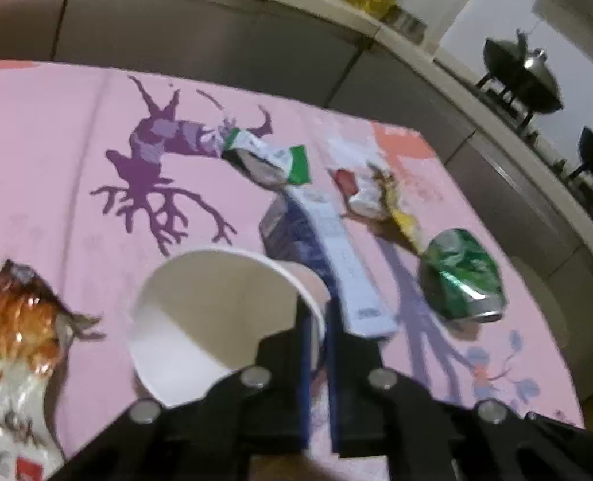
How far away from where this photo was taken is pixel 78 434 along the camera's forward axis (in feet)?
0.430

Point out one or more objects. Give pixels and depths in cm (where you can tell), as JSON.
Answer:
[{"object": "torn snack wrapper", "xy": [5, 352]}, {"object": "pink paper cup", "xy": [218, 316], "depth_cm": 15.7}, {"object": "crushed green can", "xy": [462, 277], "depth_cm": 30.0}, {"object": "blue-and-white pouch", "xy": [333, 259], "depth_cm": 22.2}]

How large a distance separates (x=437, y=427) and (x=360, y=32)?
935 mm

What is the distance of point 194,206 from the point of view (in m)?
0.262

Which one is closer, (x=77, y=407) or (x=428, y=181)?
(x=77, y=407)

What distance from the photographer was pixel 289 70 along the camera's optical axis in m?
0.776

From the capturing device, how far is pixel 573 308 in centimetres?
64.2

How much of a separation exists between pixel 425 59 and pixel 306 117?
0.511 meters

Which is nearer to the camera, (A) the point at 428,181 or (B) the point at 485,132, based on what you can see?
(A) the point at 428,181

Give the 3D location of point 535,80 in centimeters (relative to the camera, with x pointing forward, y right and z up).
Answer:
(69.8, 61.9, 41.4)

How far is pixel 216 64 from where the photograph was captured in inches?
24.89

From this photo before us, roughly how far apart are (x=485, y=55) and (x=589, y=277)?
0.672 m

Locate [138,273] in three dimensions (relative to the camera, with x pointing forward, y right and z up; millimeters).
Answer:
(205, -98, -21)

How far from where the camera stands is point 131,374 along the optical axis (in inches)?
6.54

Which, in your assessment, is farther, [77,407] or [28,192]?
[28,192]

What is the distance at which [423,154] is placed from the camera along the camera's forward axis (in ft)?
1.846

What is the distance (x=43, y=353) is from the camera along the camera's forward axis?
132 millimetres

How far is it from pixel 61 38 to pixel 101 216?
395 millimetres
